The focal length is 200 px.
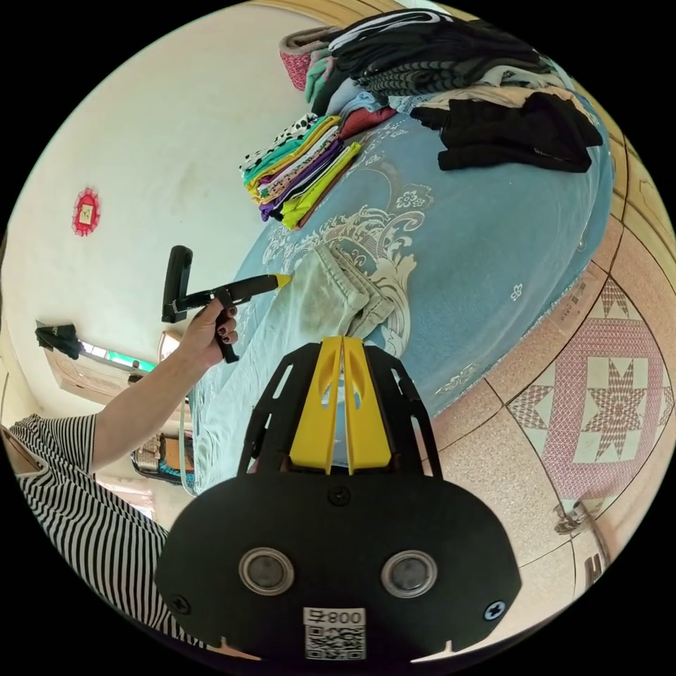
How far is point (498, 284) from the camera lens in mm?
186

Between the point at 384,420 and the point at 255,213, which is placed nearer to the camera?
the point at 384,420

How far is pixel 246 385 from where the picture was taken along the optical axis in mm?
502

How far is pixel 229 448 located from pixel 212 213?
1085 millimetres

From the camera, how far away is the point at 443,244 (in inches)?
8.26

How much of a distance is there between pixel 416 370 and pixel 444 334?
0.191 ft

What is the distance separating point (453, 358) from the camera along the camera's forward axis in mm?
232

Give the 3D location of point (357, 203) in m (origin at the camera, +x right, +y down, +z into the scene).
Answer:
(0.034, -0.309, 0.373)

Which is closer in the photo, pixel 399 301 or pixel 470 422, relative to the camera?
pixel 399 301

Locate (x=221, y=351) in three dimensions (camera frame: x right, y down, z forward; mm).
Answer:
(-196, 12, 288)

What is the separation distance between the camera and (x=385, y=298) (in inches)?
9.79

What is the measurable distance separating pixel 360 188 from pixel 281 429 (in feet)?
1.686

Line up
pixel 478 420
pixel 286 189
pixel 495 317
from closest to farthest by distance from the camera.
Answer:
pixel 495 317, pixel 286 189, pixel 478 420

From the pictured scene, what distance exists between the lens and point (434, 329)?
8.71 inches

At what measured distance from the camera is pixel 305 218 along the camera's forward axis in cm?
53.3

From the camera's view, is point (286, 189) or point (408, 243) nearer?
point (408, 243)

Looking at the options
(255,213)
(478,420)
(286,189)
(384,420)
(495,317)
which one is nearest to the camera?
(384,420)

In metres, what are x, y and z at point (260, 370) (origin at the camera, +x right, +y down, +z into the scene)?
(-0.201, 0.063, 0.466)

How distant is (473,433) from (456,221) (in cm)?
71.1

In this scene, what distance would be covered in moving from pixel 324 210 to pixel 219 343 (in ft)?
1.447

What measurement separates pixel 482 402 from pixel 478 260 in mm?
629

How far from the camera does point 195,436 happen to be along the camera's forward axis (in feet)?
3.403

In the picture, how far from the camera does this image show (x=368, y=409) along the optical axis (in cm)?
7.6
